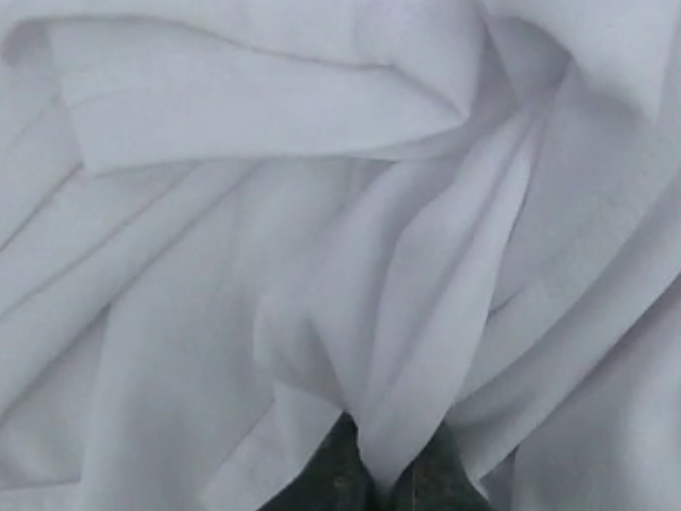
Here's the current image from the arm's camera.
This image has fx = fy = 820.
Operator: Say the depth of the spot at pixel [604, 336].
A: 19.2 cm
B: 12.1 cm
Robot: B: 12.1 cm
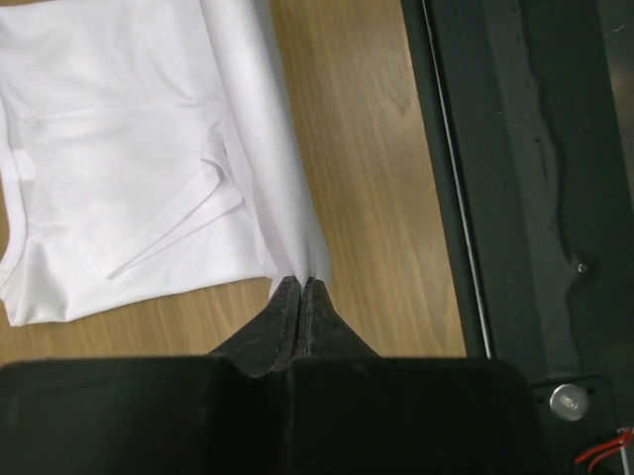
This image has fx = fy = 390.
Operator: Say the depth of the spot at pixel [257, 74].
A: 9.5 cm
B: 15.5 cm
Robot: B: 15.5 cm
